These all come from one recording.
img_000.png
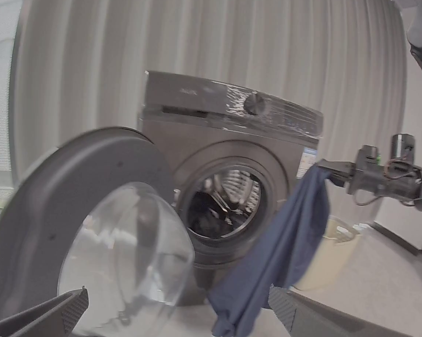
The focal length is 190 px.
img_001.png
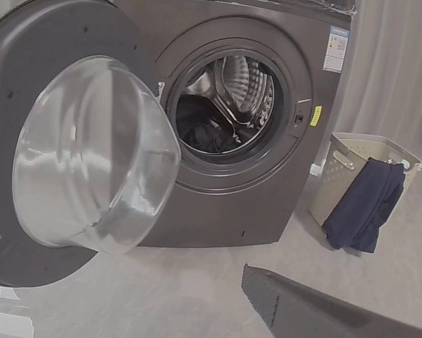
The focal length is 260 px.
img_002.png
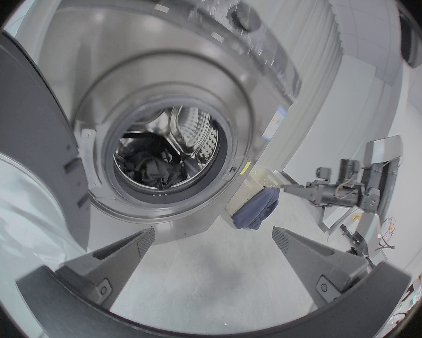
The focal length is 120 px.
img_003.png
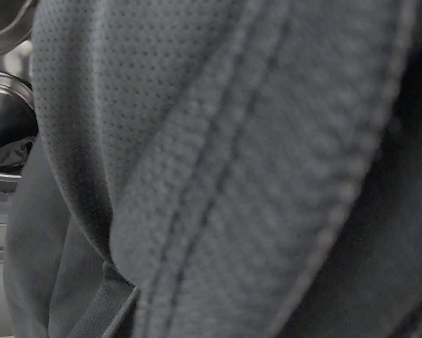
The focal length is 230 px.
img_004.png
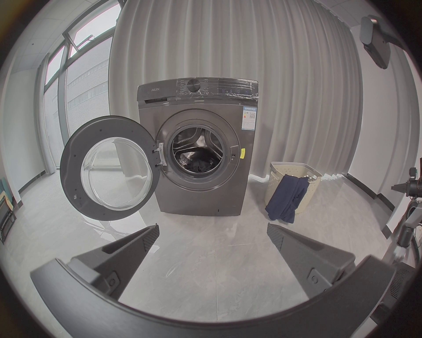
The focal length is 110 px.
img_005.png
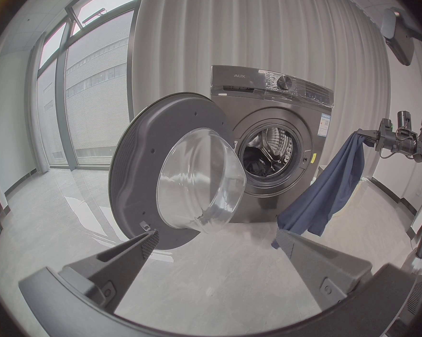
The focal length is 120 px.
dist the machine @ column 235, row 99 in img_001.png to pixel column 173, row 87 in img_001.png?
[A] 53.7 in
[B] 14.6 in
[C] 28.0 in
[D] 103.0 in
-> B
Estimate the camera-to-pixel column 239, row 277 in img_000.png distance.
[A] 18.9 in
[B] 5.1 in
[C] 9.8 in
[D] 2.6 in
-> A
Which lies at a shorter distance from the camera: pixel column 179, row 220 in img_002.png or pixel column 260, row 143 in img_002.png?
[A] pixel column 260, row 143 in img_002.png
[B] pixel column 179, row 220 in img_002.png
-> A
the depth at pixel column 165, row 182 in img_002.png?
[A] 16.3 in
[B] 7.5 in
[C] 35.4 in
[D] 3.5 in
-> A
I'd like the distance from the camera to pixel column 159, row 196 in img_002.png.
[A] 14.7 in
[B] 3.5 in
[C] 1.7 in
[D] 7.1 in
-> A
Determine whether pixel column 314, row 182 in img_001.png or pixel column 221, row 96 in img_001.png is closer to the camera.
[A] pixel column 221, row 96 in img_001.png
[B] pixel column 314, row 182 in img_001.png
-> A
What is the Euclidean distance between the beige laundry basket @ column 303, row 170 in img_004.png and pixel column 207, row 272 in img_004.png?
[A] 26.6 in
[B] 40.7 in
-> B
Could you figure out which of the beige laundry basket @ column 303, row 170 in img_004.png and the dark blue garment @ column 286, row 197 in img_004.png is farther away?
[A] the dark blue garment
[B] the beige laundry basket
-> B
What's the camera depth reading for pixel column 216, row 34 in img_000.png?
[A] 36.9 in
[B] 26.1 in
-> A
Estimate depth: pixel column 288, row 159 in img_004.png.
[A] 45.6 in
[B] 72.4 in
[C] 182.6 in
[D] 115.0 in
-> A
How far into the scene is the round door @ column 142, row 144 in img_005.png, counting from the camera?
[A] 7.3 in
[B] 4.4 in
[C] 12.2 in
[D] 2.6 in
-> A
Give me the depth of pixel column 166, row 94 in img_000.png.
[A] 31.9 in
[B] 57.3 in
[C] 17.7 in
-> C
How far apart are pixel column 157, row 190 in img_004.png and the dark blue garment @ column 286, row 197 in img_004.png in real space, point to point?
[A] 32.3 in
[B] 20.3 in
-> A
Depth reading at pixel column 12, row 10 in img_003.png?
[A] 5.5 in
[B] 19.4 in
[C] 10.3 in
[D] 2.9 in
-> C
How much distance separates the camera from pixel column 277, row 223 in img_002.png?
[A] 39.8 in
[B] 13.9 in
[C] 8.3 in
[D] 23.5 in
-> A
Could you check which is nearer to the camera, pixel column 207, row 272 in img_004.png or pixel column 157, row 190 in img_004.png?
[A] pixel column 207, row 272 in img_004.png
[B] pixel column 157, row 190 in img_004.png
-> A
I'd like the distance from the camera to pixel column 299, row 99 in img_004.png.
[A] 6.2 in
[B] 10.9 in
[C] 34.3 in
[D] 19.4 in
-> C
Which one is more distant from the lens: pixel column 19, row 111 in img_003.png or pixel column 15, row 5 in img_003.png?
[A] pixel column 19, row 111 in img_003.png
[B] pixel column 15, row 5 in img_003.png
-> A
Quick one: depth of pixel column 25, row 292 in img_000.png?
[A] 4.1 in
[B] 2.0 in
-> A
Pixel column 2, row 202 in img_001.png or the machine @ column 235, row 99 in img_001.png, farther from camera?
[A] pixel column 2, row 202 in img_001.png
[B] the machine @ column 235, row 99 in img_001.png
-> B
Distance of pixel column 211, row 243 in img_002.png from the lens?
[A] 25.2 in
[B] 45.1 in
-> A
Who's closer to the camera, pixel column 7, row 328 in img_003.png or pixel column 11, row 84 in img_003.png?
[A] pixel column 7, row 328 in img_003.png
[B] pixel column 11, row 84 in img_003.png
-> A
